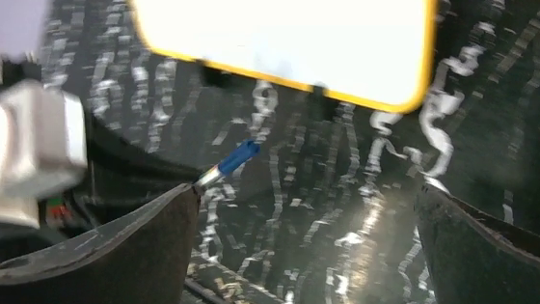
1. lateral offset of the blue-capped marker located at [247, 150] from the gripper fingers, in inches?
1.7 in to the left
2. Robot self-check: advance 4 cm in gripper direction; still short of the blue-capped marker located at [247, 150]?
yes
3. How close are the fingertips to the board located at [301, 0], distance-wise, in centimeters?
17.7 cm
